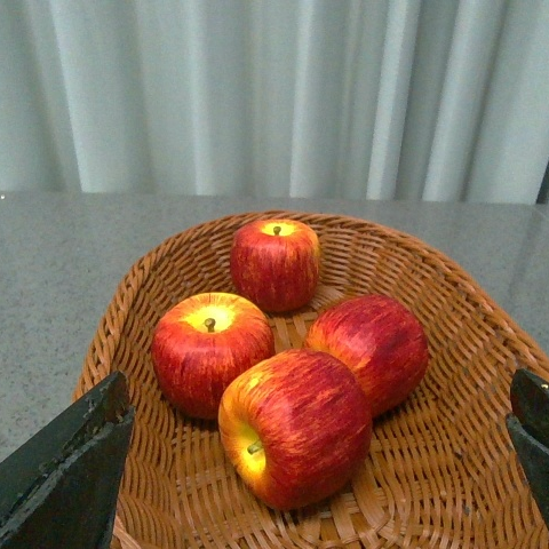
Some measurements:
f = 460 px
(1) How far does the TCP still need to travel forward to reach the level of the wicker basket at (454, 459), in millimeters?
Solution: Around 89 mm to go.
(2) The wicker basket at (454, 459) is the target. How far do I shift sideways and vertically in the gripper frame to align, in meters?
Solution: Shift 0.092 m to the right and 0.140 m down.
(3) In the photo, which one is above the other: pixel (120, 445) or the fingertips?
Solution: In the photo, the fingertips are above pixel (120, 445).
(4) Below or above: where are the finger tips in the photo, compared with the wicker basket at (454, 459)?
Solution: In the photo, the finger tips are above the wicker basket at (454, 459).
